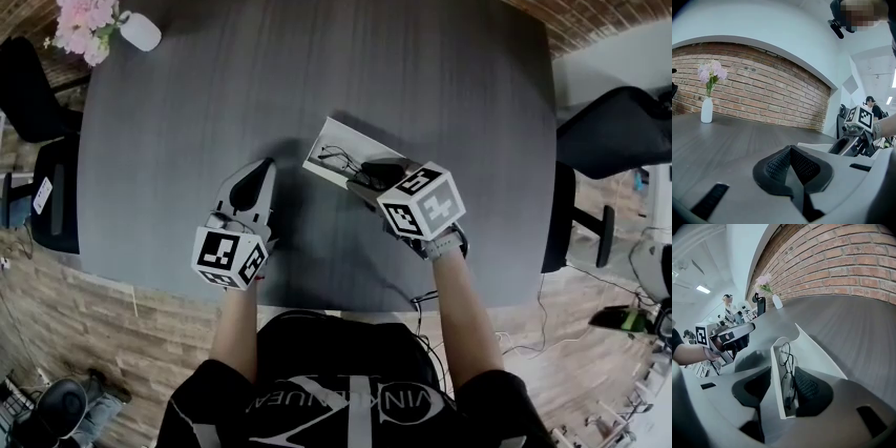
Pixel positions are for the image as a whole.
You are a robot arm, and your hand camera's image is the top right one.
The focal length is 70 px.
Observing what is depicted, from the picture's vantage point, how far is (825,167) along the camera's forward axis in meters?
0.04

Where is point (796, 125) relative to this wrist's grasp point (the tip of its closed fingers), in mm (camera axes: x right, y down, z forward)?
(116, 101, 607)

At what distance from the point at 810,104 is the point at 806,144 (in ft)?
2.06

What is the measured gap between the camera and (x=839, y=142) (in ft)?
0.57

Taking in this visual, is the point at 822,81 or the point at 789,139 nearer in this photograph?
the point at 789,139

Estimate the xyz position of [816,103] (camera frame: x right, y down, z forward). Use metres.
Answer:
(0.428, -0.119, 0.801)

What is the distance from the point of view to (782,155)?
82 millimetres

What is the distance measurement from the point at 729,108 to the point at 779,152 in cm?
61.6

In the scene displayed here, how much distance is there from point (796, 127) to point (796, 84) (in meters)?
0.47

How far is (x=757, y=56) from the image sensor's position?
1.674 ft

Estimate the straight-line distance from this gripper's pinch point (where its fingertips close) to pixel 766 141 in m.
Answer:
0.22

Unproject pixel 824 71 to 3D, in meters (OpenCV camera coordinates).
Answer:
(0.492, -0.501, 0.644)

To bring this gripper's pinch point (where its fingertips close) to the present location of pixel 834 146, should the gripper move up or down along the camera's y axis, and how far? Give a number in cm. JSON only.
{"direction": "down", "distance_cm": 7.0}

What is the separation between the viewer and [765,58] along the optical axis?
0.54 metres

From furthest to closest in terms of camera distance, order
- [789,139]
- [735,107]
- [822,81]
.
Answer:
[822,81], [735,107], [789,139]

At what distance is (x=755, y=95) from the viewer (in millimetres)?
551

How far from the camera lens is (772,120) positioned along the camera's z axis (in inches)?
24.49

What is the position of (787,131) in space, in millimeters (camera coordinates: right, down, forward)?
(28, 155, 509)

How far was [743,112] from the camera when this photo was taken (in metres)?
0.53

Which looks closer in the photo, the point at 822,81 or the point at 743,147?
the point at 743,147

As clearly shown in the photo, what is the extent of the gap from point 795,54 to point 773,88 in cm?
38.9

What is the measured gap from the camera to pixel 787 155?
0.09 meters

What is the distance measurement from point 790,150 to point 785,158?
17mm

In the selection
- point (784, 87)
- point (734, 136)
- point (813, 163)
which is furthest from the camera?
point (784, 87)

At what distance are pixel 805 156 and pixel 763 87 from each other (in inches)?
23.85

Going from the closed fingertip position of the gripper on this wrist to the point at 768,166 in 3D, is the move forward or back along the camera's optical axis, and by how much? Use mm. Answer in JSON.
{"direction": "back", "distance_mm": 51}
